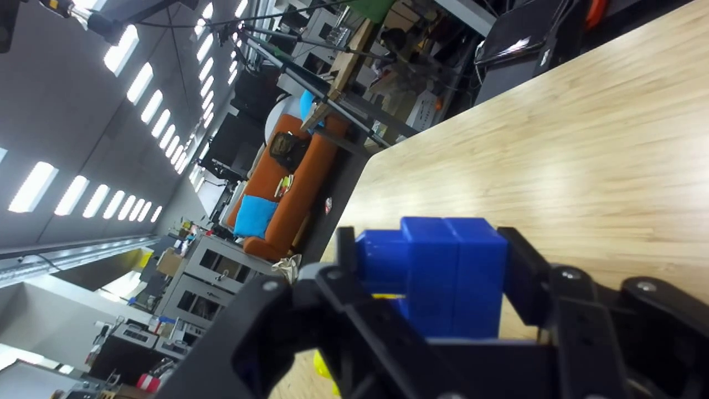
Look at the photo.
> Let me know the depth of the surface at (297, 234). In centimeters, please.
374.1 cm
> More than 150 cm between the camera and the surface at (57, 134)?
Yes
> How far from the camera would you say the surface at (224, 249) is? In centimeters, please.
342.4 cm
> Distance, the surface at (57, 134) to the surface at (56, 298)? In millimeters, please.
1518 mm
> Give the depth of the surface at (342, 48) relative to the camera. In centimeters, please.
217.1 cm
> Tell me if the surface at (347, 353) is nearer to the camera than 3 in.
No
